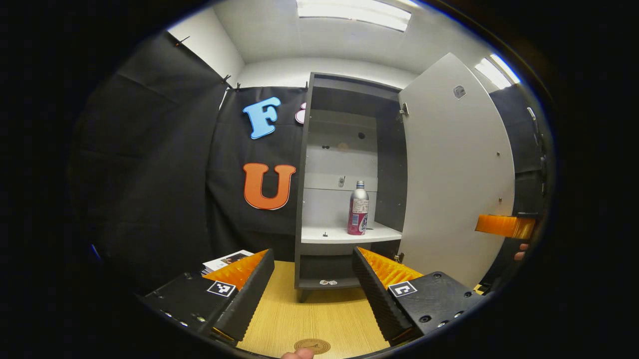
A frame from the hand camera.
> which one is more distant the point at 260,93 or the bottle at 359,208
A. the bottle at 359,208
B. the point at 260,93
B
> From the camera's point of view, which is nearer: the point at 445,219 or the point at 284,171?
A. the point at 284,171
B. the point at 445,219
B
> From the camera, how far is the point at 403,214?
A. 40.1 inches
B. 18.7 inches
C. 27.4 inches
B
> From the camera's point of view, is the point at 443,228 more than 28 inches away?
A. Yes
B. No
B
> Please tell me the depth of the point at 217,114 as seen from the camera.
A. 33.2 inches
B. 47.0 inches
A
